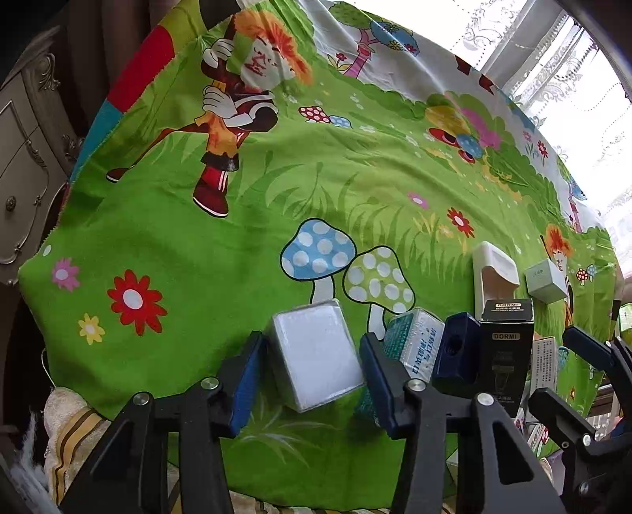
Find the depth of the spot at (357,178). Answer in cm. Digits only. 20.3
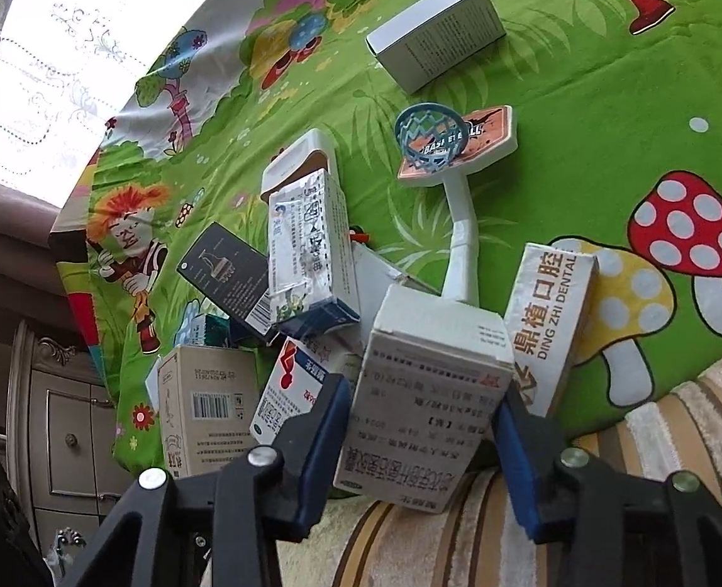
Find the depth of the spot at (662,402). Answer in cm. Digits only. 9.9
